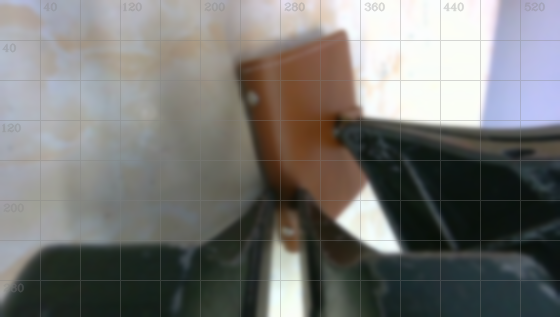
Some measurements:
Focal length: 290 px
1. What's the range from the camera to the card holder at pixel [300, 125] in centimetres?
14.8 cm
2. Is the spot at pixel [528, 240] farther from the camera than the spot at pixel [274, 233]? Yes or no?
No
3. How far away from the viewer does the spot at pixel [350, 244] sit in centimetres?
7.9 cm
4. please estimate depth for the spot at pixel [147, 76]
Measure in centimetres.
10.1 cm
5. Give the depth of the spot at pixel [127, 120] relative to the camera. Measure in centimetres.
9.9 cm
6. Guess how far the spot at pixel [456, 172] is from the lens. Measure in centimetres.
11.8 cm
